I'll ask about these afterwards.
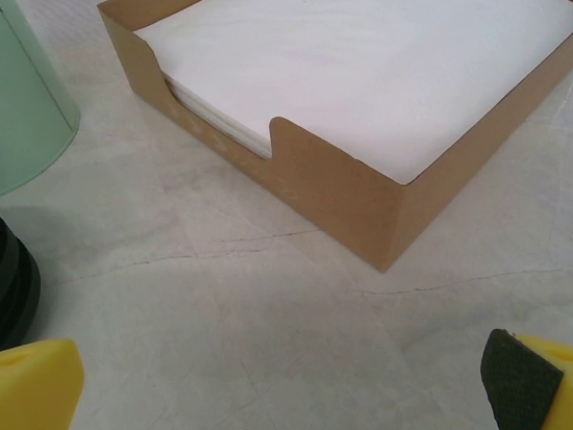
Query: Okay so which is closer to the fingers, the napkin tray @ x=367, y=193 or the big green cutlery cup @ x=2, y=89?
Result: the napkin tray
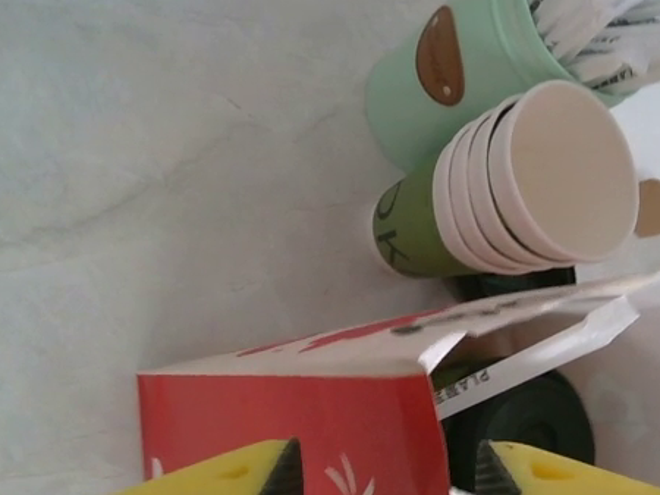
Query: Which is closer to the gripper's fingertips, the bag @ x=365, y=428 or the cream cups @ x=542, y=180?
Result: the bag
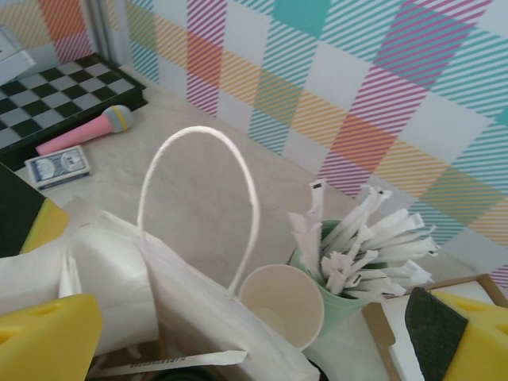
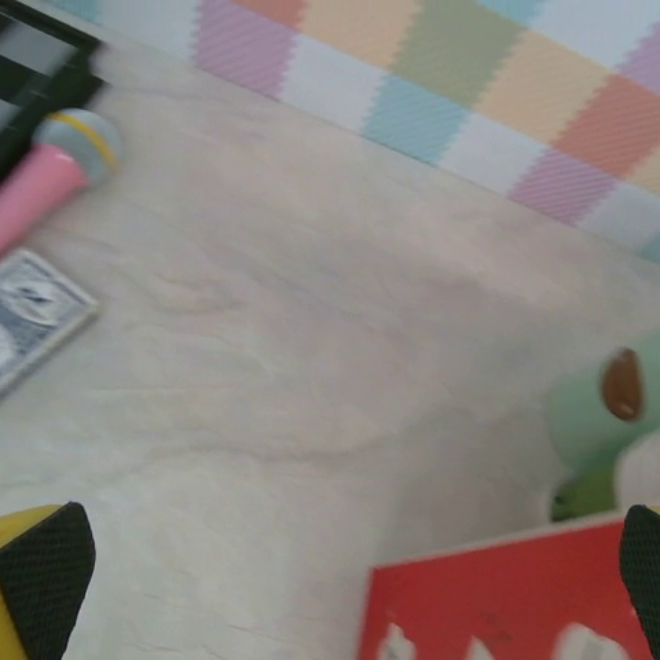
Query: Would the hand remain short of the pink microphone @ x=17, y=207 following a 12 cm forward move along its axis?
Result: yes
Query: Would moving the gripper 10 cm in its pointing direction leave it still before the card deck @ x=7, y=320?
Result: yes
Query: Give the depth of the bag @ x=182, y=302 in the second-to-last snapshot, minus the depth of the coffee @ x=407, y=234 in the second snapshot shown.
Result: -6.1 cm
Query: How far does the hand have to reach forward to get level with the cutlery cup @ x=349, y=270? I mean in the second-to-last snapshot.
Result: 16.5 cm
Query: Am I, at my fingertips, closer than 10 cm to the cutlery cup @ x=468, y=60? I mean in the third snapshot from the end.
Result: no
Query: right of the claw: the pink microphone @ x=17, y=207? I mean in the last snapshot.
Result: no
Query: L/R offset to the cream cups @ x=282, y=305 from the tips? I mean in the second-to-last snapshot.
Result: 3.2 cm right
